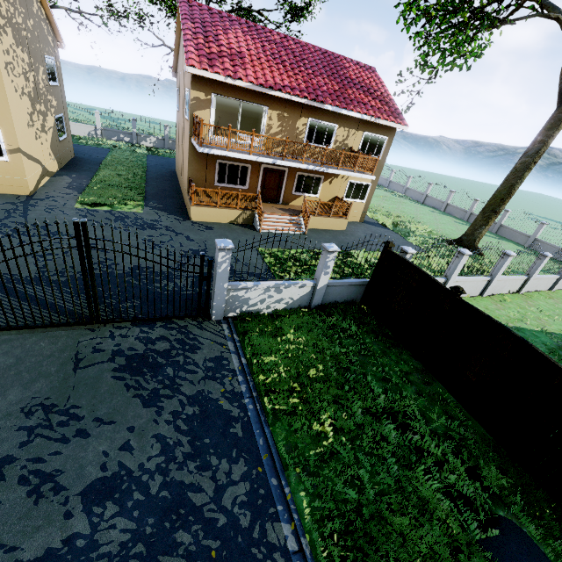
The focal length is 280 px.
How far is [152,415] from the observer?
5660mm

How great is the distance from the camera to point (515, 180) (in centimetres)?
1794

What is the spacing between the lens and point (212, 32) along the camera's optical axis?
1445 cm

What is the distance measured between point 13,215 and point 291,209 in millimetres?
13380

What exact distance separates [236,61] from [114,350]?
1457 cm

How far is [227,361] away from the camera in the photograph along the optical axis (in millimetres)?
7281

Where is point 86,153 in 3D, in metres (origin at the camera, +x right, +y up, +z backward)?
(-15.64, 10.27, -22.59)

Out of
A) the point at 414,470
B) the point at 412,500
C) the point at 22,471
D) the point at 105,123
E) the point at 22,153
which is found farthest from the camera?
the point at 105,123

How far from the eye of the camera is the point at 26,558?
146 inches

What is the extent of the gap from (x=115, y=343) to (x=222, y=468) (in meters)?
4.04

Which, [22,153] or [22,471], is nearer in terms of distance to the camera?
[22,471]

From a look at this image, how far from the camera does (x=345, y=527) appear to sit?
468 centimetres

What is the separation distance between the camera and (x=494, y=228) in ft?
89.0

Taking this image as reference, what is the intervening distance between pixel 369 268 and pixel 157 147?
27.6 metres

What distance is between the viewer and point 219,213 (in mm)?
15305

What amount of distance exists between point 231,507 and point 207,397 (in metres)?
2.15

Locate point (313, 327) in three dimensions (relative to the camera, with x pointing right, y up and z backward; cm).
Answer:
(101, -149, -889)

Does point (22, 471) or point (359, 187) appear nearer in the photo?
point (22, 471)

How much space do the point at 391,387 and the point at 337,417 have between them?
1887 millimetres

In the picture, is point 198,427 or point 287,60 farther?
point 287,60

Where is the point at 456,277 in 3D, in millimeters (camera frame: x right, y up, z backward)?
(7686, 135, -12328)

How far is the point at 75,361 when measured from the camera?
6.35 meters

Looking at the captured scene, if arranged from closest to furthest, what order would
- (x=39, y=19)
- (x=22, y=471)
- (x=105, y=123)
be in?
1. (x=22, y=471)
2. (x=39, y=19)
3. (x=105, y=123)
